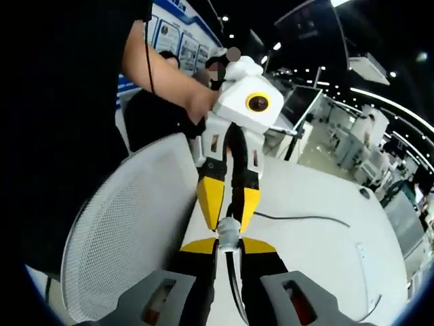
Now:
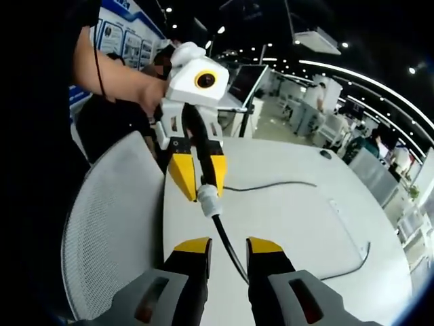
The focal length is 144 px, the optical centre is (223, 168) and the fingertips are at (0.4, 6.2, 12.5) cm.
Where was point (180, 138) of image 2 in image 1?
[217, 161]
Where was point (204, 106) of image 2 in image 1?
[251, 131]
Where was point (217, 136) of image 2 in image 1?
[257, 166]
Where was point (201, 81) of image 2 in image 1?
[253, 103]
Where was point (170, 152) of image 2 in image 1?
[202, 173]
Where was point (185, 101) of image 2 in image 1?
[232, 120]
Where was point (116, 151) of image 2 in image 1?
[156, 148]
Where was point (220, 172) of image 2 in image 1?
[250, 206]
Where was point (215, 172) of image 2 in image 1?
[244, 206]
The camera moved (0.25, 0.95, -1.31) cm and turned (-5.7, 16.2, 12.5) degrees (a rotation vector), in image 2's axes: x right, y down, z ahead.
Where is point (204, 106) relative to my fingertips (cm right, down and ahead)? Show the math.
Match in image 1: (251, 131)
Lens distortion: small
Corrected for the turn = (251, 131) rotated by (5.7, -16.2, -12.5) degrees = (200, 115)
Parallax in y = 115 - 106 = 9 px, too small to triangulate
Depth ≈ 18.9 cm
Right of the camera ≈ -2.7 cm
Down from the camera ≈ -8.8 cm
From the fingertips = (right, down, depth) - fingertips = (-2.7, -8.8, 18.9) - (0.4, 6.2, 12.5) = (-3.1, -15.0, 6.4) cm
Would the fingertips close on that exact spot? no
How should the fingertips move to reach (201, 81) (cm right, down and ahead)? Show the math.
Match in image 1: (253, 103)
Lens distortion: too large to triangulate
Depth ≈ 14.4 cm
Right of the camera ≈ -2.5 cm
Down from the camera ≈ -10.3 cm
From the fingertips = (right, down, depth) - fingertips = (-2.5, -10.3, 14.4) - (0.4, 6.2, 12.5) = (-2.9, -16.5, 1.9) cm
Would the fingertips close on that exact spot? no
